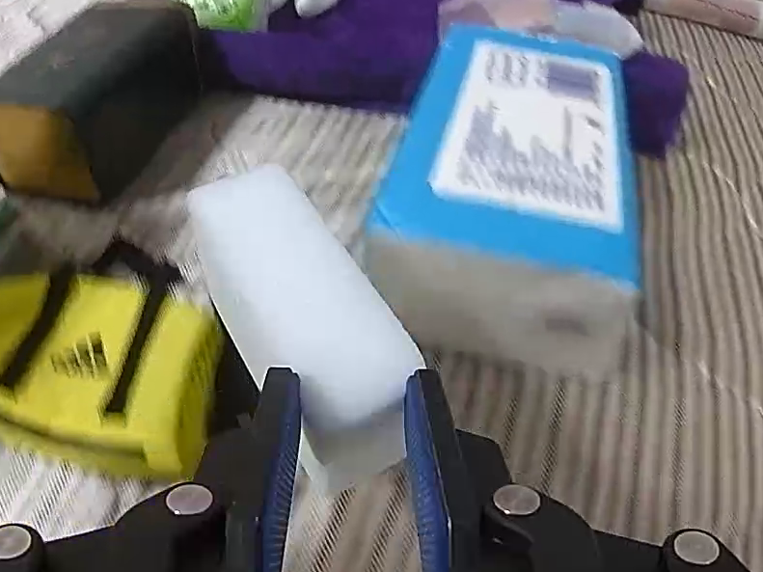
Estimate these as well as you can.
**Question:** After a horizontal mirror of the image, is the white foam block at (294,300) found to the right or left of the blue tissue pack at (504,226)?
**Answer:** right

**Question:** Of the two ends of the x-interval covering the blue tissue pack at (504,226) and the white foam block at (294,300), which, right or left, is set by the white foam block at (294,300)?
**Answer:** left

